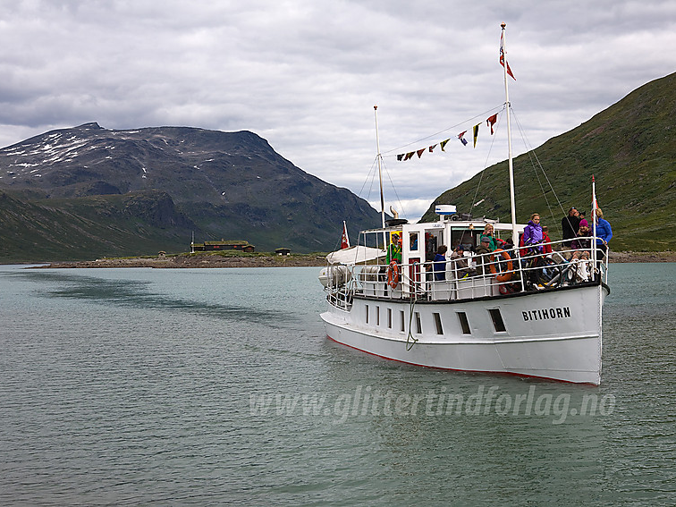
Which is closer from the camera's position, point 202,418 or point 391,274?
point 202,418

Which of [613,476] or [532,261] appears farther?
[532,261]

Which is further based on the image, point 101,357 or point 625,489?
point 101,357

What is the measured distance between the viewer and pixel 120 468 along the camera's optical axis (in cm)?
1705

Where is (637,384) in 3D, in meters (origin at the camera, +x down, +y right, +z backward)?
(5.09, 11.62, -23.88)

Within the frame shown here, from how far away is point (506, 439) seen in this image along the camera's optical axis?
18.5m

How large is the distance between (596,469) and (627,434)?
3088mm

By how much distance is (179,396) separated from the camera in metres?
25.3

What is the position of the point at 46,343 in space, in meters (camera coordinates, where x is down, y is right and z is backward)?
(5.83, -18.82, -40.66)

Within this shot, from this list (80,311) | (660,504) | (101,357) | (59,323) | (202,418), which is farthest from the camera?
(80,311)

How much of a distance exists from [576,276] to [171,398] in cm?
1614

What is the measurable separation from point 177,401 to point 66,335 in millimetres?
23824

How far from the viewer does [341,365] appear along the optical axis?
30.5 metres

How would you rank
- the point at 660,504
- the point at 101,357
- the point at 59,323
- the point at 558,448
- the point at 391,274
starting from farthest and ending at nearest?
1. the point at 59,323
2. the point at 101,357
3. the point at 391,274
4. the point at 558,448
5. the point at 660,504

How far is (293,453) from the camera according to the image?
704 inches

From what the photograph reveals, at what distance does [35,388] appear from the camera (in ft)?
89.4

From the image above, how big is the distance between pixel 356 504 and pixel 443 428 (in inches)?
239

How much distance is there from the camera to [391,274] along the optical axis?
2950 cm

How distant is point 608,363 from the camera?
27896 mm

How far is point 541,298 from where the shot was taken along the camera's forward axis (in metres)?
22.0

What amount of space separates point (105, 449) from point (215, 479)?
4.63 meters

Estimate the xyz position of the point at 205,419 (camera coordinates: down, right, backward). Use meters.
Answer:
(5.77, -4.60, -21.74)

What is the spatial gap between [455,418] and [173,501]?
9.70 metres
